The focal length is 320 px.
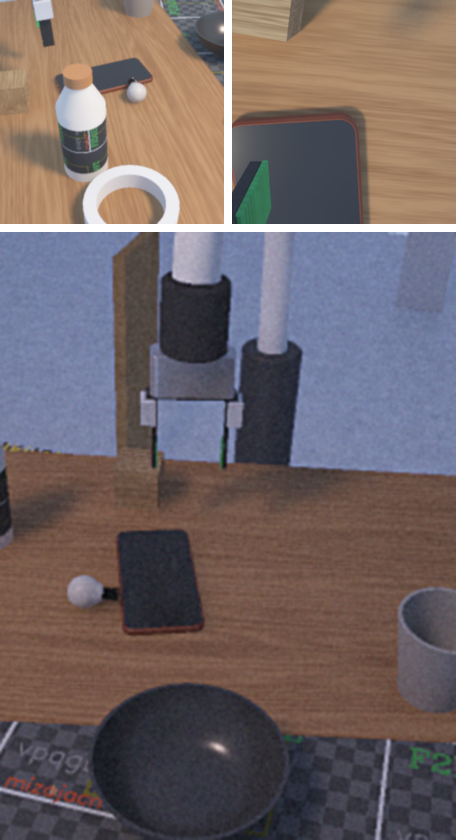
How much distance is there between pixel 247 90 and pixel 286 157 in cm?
4.3

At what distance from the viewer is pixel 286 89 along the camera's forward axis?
178 millimetres

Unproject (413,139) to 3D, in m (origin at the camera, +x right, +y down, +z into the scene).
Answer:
(0.040, 0.016, 0.189)

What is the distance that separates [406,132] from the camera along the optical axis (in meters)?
0.187

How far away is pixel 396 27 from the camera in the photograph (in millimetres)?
169

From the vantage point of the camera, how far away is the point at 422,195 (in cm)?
20.1

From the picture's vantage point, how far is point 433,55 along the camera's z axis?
17.4cm

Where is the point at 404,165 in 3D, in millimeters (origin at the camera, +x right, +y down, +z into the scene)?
(36, 32, 194)

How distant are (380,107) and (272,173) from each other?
7.2cm

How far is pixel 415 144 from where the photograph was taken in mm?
190

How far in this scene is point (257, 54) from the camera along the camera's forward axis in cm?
17.2

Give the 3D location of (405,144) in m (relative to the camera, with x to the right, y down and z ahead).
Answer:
(0.036, 0.019, 0.190)

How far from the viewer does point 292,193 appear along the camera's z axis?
0.190 meters

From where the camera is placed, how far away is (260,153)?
0.181 meters
